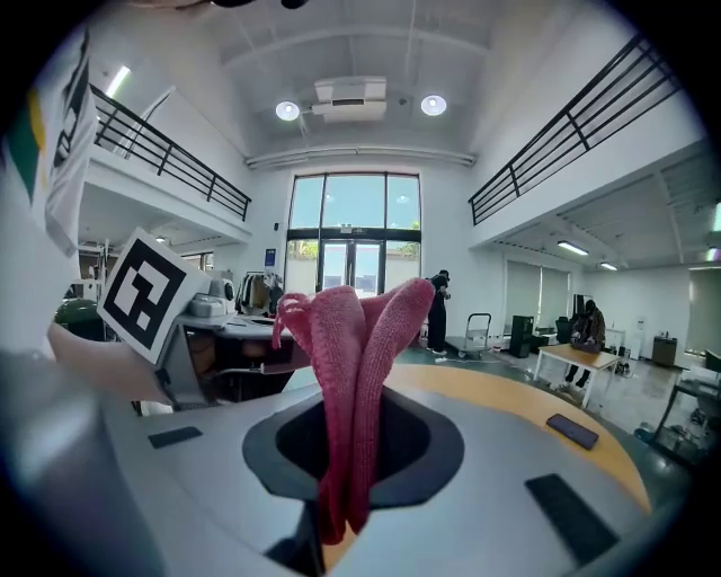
[request] From point (338, 425), how far is point (326, 167)? (Unit: meters) Roughly is fine. Tell me briefly.
[reply] About 4.9 meters.
[request] From point (433, 271), how far is point (478, 307)? (Unit: meters) Roughly is fine. Tell me briefly.
[reply] About 1.5 meters.
[request] From point (327, 251), how far is point (433, 335)? (Unit: meters) Roughly is fine. Tell me briefly.
[reply] About 3.0 meters.
[request] Which has the larger depth value, point (338, 425) or point (327, 251)? Answer in a sentence.
[reply] Point (327, 251) sits farther back.
